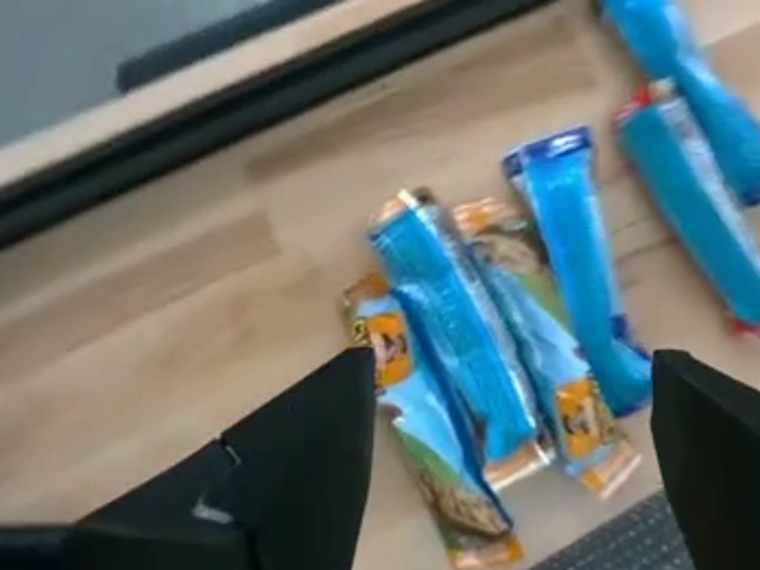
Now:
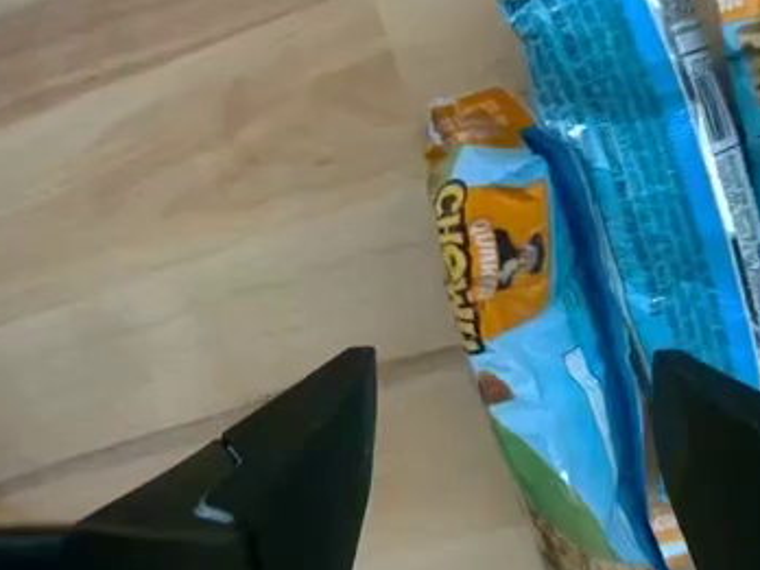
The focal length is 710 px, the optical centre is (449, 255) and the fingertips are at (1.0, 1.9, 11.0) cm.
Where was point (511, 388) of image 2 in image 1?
[402, 409]
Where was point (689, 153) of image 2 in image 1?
[461, 290]
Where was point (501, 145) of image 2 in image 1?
[378, 297]
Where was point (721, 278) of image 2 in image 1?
[487, 342]
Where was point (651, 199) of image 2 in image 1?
[450, 312]
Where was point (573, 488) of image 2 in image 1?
[442, 457]
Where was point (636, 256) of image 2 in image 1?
[447, 339]
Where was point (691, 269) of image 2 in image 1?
[473, 341]
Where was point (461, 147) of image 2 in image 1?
[360, 303]
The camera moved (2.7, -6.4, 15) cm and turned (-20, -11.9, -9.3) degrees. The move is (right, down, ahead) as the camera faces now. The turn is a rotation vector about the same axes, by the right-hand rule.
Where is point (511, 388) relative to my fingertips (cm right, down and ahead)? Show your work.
Match in image 1: (402, 409)
Lens distortion: small
With the camera's turn undone = (402, 409) rotated by (20, 11.9, 9.3) degrees = (547, 161)
Disparity in y = 161 - 388 = -227 px
Pixels from centre = 161 - 255 = -94 px
Depth = (focal length × move down - pixels from centre × move ahead) / disparity = (710 × (-6.4) - (-94) × 15) / (-227) = (-4544 - (-1410)) / (-227) = -3134 / (-227) = 13.8 cm
Right of the camera = (x - centre x) × depth / focal length = (511 - 449) × 13.8 / 710 = 1.2 cm
Down from the camera = (y - centre y) × depth / focal length = (388 - 255) × 13.8 / 710 = 2.6 cm
Offset = (right, down, depth) - fingertips = (1.2, 2.6, 13.8) - (1.0, 1.9, 11.0) = (0.2, 0.7, 2.8) cm
Between the fingers? no
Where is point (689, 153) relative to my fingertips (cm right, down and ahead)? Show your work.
Match in image 1: (461, 290)
Lens distortion: small
With the camera's turn undone = (461, 290) rotated by (20, 11.9, 9.3) degrees = (631, 48)
Disparity in y = 48 - 153 = -105 px
Pixels from centre = 48 - 255 = -207 px
Depth = (focal length × move down - pixels from centre × move ahead) / disparity = (710 × (-6.4) - (-207) × 15) / (-105) = (-4544 - (-3105)) / (-105) = -1439 / (-105) = 13.7 cm
Right of the camera = (x - centre x) × depth / focal length = (689 - 449) × 13.7 / 710 = 4.6 cm
Down from the camera = (y - centre y) × depth / focal length = (153 - 255) × 13.7 / 710 = -2.0 cm
Offset = (right, down, depth) - fingertips = (4.6, -2.0, 13.7) - (1.0, 1.9, 11.0) = (3.6, -3.9, 2.7) cm
Between the fingers? no
